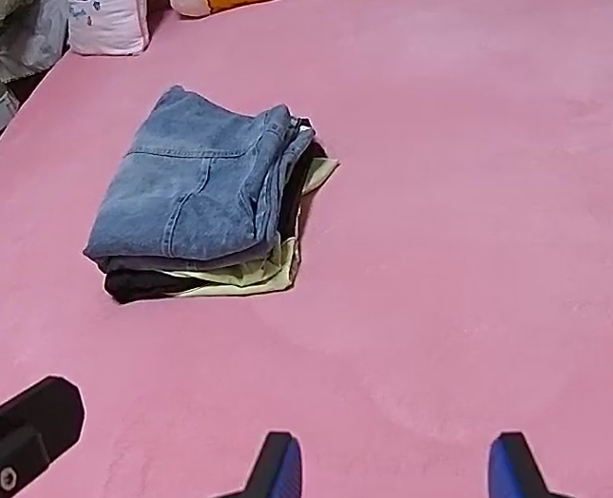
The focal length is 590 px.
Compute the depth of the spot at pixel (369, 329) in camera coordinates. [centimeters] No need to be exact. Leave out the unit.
62
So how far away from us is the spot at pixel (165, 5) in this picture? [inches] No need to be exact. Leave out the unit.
61
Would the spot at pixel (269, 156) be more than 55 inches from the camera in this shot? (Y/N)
N
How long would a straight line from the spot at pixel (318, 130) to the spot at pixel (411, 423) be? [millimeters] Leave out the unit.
534
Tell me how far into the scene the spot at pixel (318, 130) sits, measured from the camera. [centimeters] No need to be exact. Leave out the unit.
92
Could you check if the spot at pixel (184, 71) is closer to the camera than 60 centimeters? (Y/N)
N
